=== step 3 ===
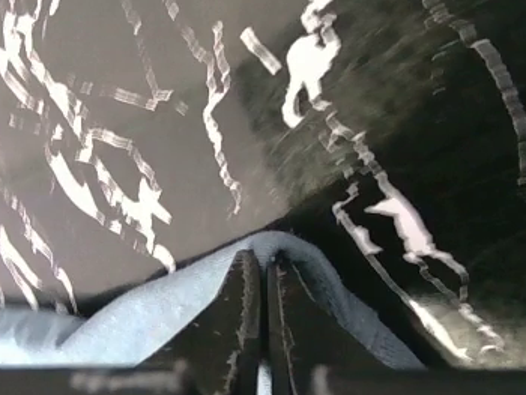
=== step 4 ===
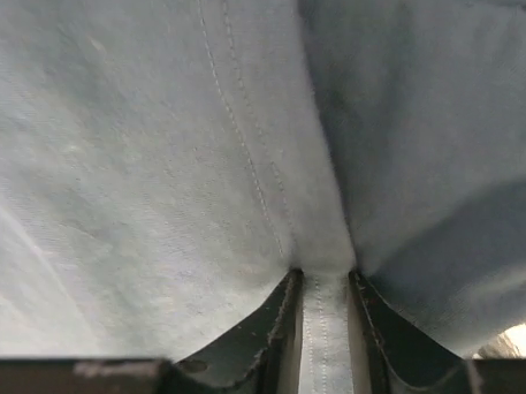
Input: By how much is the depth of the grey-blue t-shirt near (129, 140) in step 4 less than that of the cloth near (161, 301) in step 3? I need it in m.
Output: 0.054
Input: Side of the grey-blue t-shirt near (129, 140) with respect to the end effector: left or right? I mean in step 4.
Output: left
